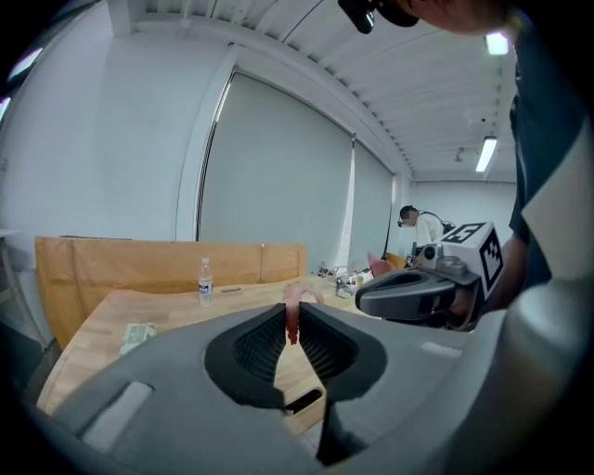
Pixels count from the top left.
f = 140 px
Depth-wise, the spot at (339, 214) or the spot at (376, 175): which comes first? spot at (339, 214)
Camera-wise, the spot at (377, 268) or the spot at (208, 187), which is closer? spot at (208, 187)
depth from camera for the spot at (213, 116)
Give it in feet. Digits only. 2.3
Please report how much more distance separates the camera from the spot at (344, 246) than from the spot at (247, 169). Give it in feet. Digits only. 3.1
